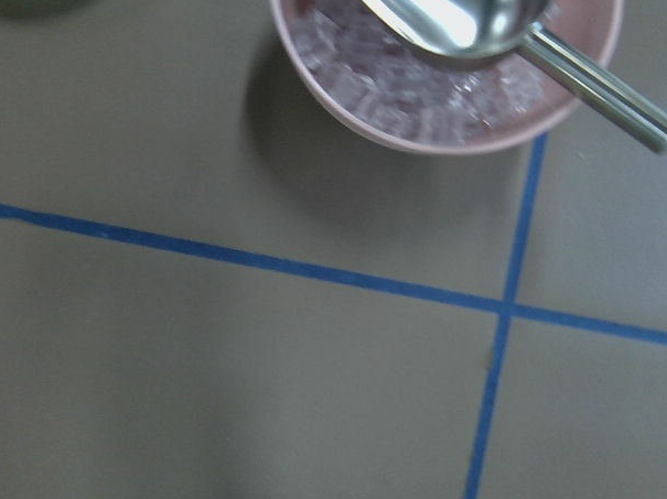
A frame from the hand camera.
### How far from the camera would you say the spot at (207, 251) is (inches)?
It's roughly 13.8 inches from the lens.

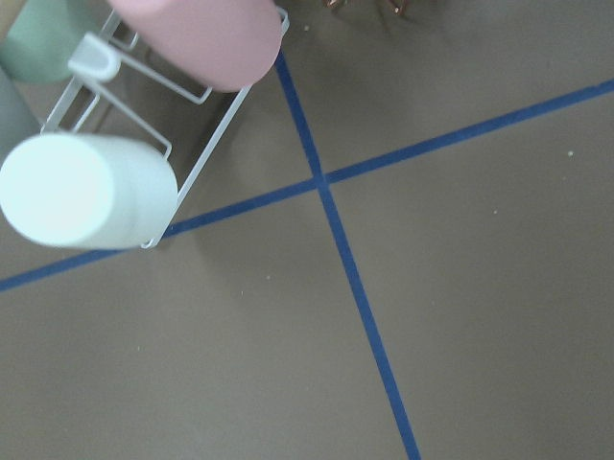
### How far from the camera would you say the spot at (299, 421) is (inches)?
It's roughly 14.7 inches from the lens.

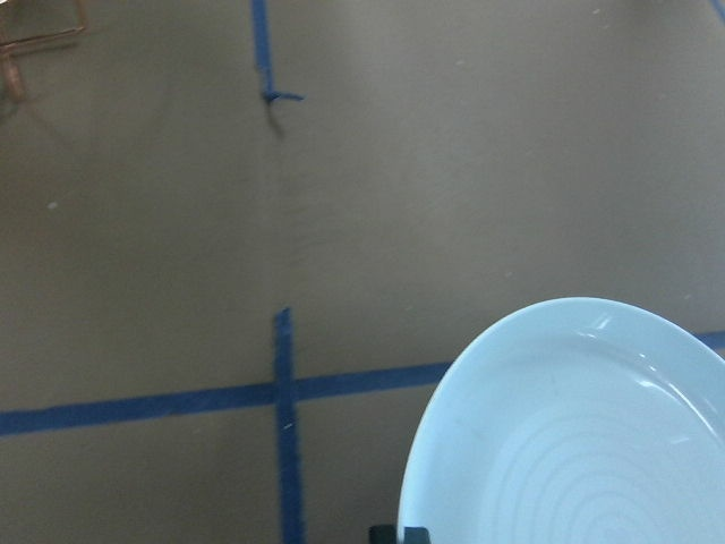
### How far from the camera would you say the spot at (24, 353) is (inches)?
It's roughly 9.0 inches from the lens.

